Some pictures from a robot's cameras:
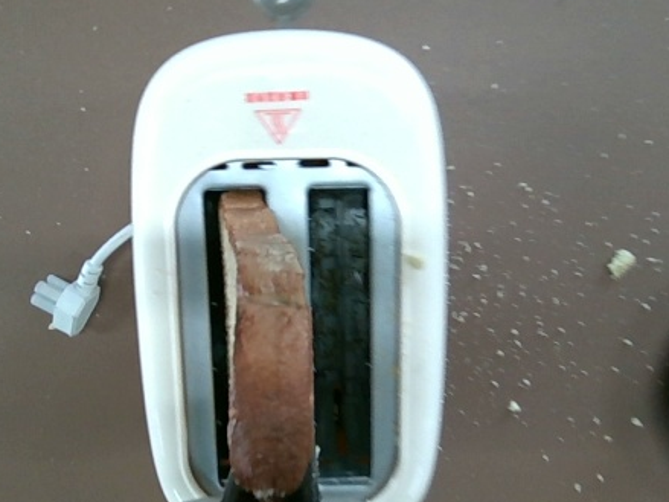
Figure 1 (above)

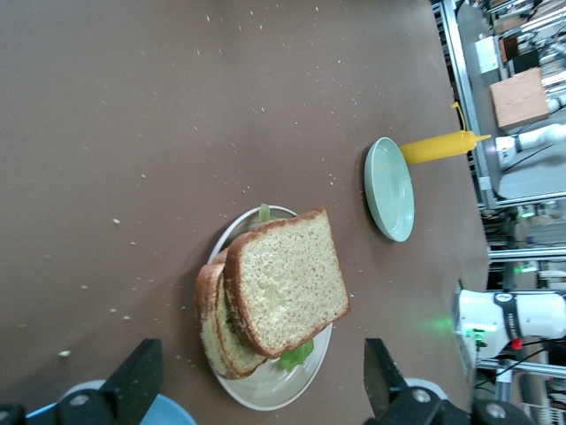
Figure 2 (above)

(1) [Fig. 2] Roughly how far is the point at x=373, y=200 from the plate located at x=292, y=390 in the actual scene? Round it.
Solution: Straight line: 33 cm.
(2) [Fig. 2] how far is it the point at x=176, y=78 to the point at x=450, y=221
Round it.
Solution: They're about 98 cm apart.
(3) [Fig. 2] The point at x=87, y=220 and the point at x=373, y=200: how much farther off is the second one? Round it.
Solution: 33 cm behind.
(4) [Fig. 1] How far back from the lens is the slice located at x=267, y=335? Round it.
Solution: The camera is 11 cm from the slice located at x=267, y=335.
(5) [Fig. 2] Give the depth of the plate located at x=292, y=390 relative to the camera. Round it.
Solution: Around 36 cm.
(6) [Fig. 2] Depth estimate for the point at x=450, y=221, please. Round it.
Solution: About 106 cm.
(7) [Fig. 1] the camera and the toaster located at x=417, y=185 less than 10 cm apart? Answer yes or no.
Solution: No.
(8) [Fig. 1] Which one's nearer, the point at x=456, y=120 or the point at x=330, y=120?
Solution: It looks like the point at x=330, y=120 is nearer.
